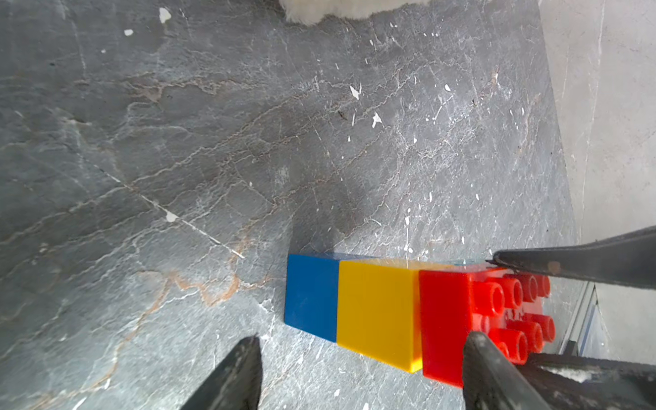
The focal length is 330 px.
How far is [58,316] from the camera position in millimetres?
121

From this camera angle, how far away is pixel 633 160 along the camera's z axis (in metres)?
0.525

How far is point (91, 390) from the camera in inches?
4.99

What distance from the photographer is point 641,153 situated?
1.687 feet

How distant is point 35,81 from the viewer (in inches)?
4.57

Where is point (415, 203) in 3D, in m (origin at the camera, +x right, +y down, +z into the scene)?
(0.068, -0.002, 0.249)

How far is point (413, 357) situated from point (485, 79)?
329 mm

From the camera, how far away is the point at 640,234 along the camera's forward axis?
8.7 cm

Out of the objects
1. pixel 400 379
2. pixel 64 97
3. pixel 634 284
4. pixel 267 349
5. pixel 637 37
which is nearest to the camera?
pixel 634 284

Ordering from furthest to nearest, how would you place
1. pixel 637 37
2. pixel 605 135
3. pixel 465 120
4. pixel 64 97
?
pixel 605 135 > pixel 637 37 > pixel 465 120 > pixel 64 97

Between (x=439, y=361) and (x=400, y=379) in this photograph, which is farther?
(x=400, y=379)

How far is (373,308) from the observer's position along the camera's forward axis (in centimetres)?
13.1

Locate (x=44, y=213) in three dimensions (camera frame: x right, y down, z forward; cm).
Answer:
(-9.0, 0.2, 11.8)

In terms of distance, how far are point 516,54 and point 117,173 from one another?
0.478 m

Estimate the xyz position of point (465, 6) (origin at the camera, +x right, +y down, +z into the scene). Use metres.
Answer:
(0.146, -0.198, 0.322)

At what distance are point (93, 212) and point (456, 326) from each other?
0.421ft

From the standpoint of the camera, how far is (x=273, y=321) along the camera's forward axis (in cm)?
17.1

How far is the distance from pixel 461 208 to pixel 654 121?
1.583ft

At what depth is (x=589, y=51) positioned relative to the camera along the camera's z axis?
52.0 cm

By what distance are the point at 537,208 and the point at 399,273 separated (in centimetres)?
41.4

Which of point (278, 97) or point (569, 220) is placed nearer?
point (278, 97)

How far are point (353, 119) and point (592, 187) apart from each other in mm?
612

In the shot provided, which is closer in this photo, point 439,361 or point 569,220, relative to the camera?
point 439,361
